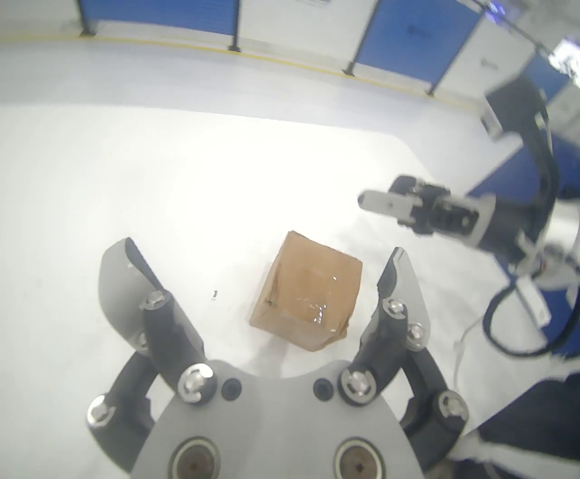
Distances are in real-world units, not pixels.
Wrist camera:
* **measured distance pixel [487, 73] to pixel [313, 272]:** 4550 millimeters
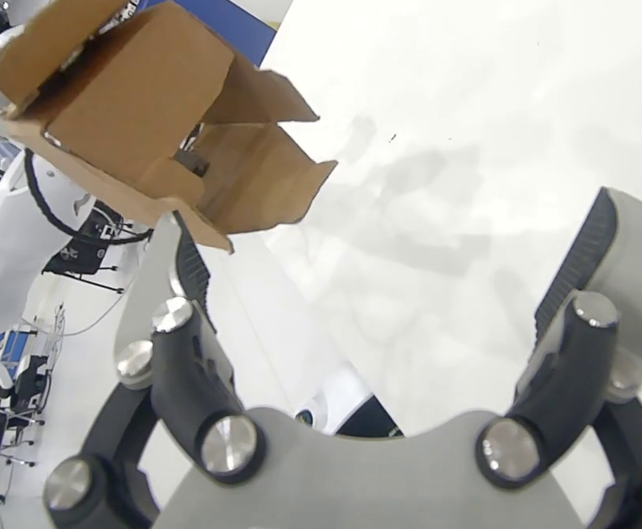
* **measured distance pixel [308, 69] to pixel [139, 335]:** 572 millimeters
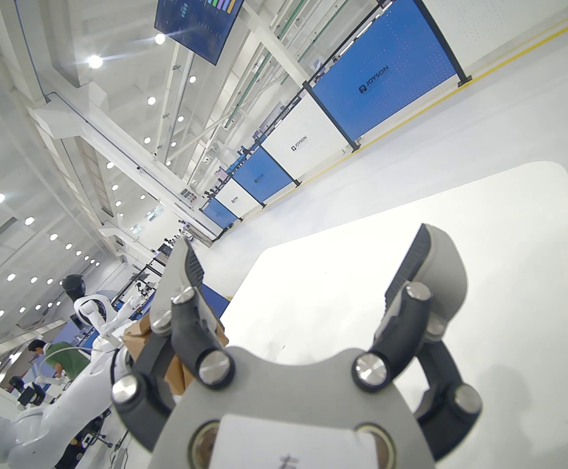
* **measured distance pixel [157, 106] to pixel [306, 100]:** 3630 millimeters
